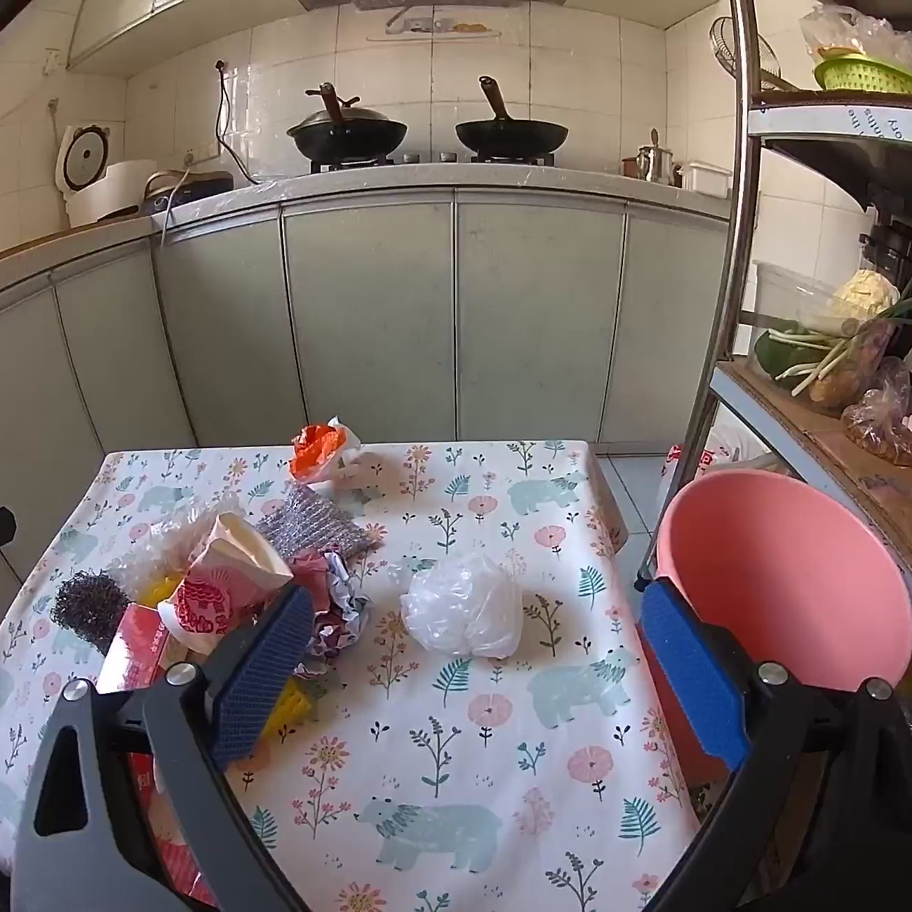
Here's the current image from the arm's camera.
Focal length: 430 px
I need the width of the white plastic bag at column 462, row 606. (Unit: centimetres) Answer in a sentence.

The physical width of the white plastic bag at column 462, row 606 comes out to 6.4cm.

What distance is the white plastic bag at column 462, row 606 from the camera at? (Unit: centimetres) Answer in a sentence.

Relative to the camera, the white plastic bag at column 462, row 606 sits at a depth of 20.9cm.

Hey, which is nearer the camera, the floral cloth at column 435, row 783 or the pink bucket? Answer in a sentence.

Of the floral cloth at column 435, row 783 and the pink bucket, nearest the camera position is the floral cloth.

